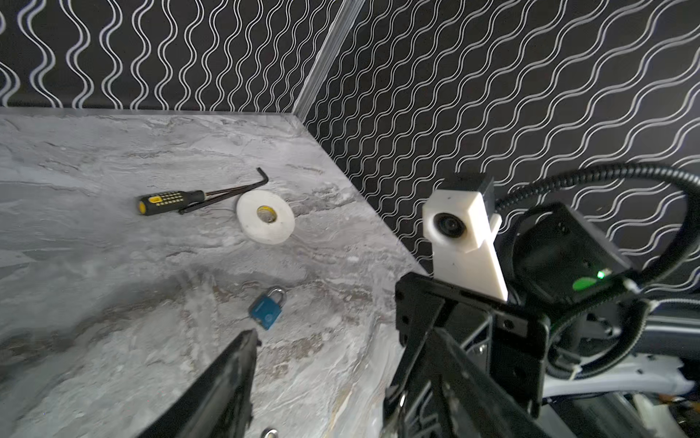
<question>Would a small rightward shift of the gripper, as seen by the wrist camera, take it away from or toward the white tape roll?</question>
<answer>away from</answer>
<question>If a horizontal line sweeps down the photo from its top edge, which would it touch first, the white tape roll or the blue padlock?</question>
<answer>the white tape roll</answer>
